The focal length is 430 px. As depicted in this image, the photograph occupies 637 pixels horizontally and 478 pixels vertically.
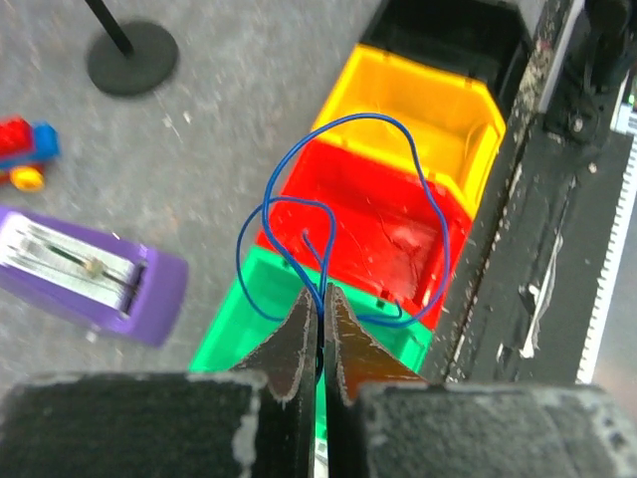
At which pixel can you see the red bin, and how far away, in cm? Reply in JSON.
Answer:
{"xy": [376, 214], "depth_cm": 46.5}

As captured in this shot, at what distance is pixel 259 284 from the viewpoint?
400 mm

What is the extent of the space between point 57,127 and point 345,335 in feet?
1.83

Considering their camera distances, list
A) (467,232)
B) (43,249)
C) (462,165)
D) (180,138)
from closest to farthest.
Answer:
(43,249)
(467,232)
(462,165)
(180,138)

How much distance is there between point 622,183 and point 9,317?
2.230ft

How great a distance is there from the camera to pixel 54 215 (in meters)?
0.49

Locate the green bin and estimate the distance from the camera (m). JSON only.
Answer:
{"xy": [237, 329], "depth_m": 0.396}

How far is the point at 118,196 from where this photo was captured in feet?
1.61

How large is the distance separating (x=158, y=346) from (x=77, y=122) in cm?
29.8

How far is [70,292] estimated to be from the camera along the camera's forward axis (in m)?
0.32

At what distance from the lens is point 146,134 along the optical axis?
51.6 cm

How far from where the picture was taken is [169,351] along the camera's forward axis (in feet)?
1.43

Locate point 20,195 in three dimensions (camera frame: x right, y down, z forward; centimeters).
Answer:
(-34.4, -5.0, 49.7)

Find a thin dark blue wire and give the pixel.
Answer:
(364, 116)

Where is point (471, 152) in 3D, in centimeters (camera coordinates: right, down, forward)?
(16.9, -9.5, 46.9)

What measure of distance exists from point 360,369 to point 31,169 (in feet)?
1.74

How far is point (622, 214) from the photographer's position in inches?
18.02

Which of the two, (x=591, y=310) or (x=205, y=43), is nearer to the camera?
(x=591, y=310)

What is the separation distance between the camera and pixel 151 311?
0.40 metres

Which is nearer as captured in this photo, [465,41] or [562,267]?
[562,267]
